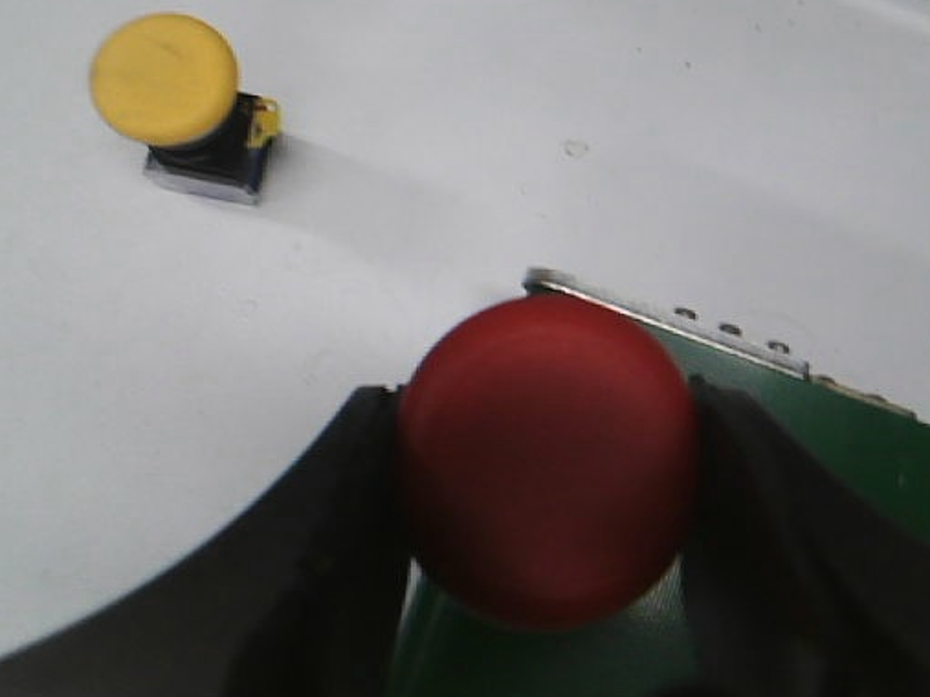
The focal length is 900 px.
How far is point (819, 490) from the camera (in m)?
0.09
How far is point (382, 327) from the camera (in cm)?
30.3
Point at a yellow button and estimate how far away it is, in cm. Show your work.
Location: (164, 79)
Edge pixels: (116, 128), (214, 29)
Apparent size = √((214 − 116)² + (128 − 29)²) = 139 px
Actual size ≈ 3.7 cm
Depth = focal length × actual size / apparent size = 900 × 3.7 / 139 = 24.0 cm
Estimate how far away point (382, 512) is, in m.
0.11
